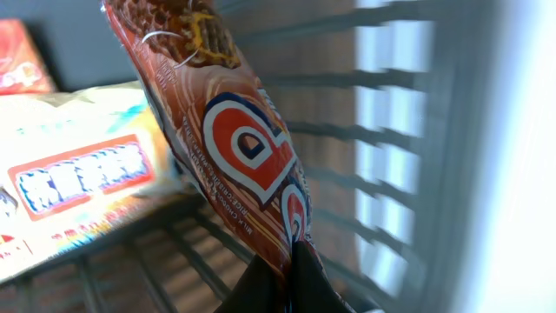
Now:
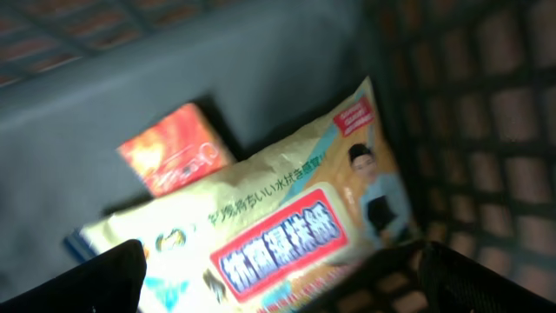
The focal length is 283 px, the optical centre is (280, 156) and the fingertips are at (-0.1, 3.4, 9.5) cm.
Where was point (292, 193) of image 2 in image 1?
[110, 131]
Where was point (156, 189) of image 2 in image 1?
out of view
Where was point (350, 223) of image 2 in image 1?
[158, 165]
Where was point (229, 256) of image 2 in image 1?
[31, 174]
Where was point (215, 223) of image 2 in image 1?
[24, 135]
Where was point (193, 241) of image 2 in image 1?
out of view
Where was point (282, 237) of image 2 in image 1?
[93, 166]
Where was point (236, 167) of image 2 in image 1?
[58, 95]
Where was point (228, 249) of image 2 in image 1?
[32, 167]
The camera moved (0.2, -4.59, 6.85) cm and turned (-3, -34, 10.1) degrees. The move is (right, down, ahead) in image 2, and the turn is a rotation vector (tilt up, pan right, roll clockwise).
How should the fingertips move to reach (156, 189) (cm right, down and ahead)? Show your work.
Same point in image 1: out of view, so can't triangulate
Estimated depth ≈ 18.0 cm
Right of the camera = (x - centre x) × depth / focal length = (156 - 280) × 18.0 / 283 = -7.9 cm
Down from the camera = (y - centre y) × depth / focal length = (189 - 156) × 18.0 / 283 = 2.1 cm
Offset = (right, down, depth) - fingertips = (-7.9, 2.1, 18.0) - (-0.1, 3.4, 9.5) = (-7.8, -1.3, 8.5) cm
Between the fingers? no
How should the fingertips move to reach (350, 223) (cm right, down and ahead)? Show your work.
Same point in image 1: (158, 165)
Lens distortion: small
Without the rotation = (158, 165) rotated by (3, 34, -10.1) degrees = (335, 155)
Disparity in y = 155 - 223 = -68 px
Pixels from centre = 155 - 156 = -1 px
Depth = (focal length × move down - pixels from centre × move ahead) / disparity = (283 × (-4.59) - (-1) × 6.85) / (-68) = (-1298.97 - (-6.85)) / (-68) = -1292.12 / (-68) = 19.0 cm
Right of the camera = (x - centre x) × depth / focal length = (350 - 280) × 19.0 / 283 = 4.7 cm
Down from the camera = (y - centre y) × depth / focal length = (223 - 156) × 19.0 / 283 = 4.5 cm
Offset = (right, down, depth) - fingertips = (4.7, 4.5, 19.0) - (-0.1, 3.4, 9.5) = (4.8, 1.1, 9.5) cm
Between the fingers? no
